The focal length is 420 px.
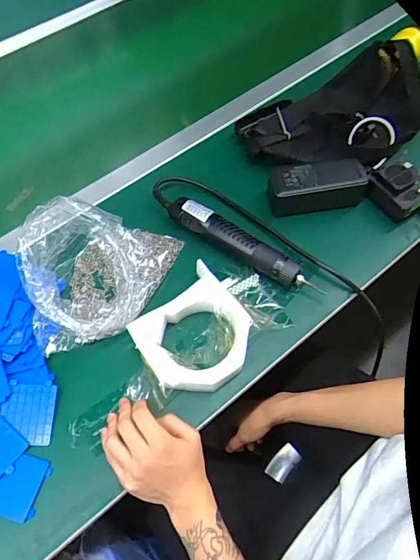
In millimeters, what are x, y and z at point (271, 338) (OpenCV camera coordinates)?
(76, 73, 521)

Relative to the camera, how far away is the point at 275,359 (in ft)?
1.672

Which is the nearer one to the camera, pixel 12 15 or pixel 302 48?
pixel 302 48

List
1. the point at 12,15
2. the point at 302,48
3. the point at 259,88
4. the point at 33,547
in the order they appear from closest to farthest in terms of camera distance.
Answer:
the point at 33,547
the point at 259,88
the point at 302,48
the point at 12,15

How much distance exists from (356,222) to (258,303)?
203mm

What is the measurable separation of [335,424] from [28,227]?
0.466 meters

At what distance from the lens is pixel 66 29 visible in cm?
101.0

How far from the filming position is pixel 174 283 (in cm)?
56.9

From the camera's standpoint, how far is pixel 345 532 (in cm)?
42.8

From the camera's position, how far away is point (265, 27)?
3.386ft

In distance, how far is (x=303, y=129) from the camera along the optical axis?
2.121 ft

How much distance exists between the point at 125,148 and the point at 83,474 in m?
1.180

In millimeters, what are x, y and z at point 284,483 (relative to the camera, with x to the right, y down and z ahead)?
(111, 303, 628)

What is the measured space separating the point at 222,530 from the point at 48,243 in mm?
387

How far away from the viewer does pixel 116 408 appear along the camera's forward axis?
1.587 feet

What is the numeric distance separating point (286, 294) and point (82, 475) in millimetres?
318

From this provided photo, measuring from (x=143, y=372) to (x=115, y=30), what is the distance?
1.013 metres

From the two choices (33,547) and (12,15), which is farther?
(12,15)

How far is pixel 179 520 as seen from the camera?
0.435 metres

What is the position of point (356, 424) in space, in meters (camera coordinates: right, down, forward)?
(0.189, 0.186, 0.543)

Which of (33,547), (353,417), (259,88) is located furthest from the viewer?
(259,88)

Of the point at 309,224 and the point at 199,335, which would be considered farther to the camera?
the point at 309,224

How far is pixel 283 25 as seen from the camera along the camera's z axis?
1013 millimetres
